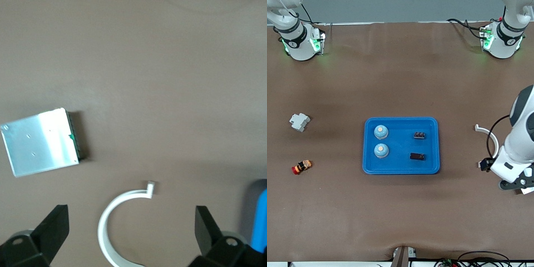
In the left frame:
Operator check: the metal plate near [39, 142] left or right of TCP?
Should be left.

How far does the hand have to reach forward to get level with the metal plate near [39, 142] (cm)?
The metal plate near [39, 142] is 21.8 centimetres ahead.

